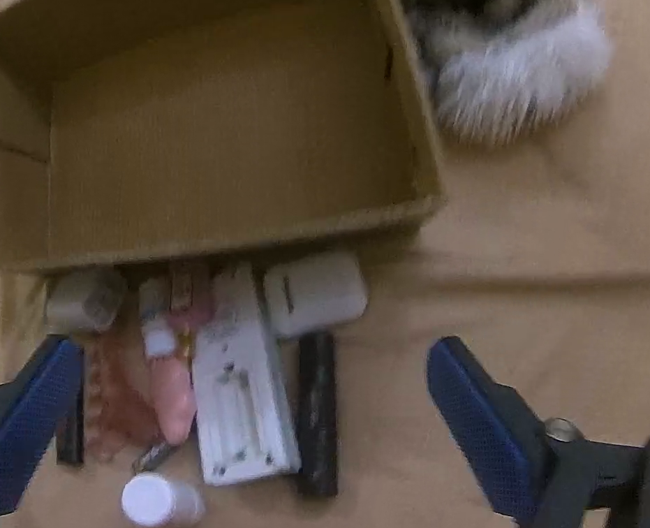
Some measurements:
I need to know if the surface at <396, 258> is closer than 10 cm to the camera.
Answer:
No.
ok so the surface at <357, 507> and the surface at <285, 260>, which one is further away from the camera in this shot
Answer:
Between the surface at <357, 507> and the surface at <285, 260>, the one lying at greater depth is the surface at <285, 260>.
If I'm looking through this camera, how far away is the surface at <233, 307>?
Answer:
Relative to the camera, the surface at <233, 307> sits at a depth of 23.1 cm.
Compute the depth of the surface at <505, 225> in camera coordinates.
Answer:
From the look of it, the surface at <505, 225> is 24.2 cm from the camera.
